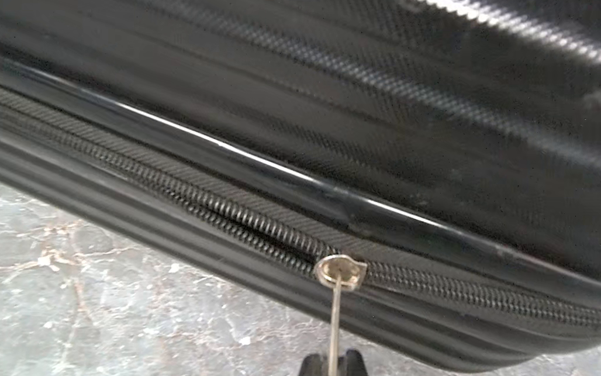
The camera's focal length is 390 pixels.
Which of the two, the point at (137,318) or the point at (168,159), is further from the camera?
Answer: the point at (137,318)
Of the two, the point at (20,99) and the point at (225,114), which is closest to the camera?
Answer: the point at (225,114)
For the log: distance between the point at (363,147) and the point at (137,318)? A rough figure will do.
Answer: about 18 centimetres
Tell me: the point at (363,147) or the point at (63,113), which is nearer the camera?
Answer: the point at (363,147)
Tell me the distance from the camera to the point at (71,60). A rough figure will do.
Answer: about 9 centimetres
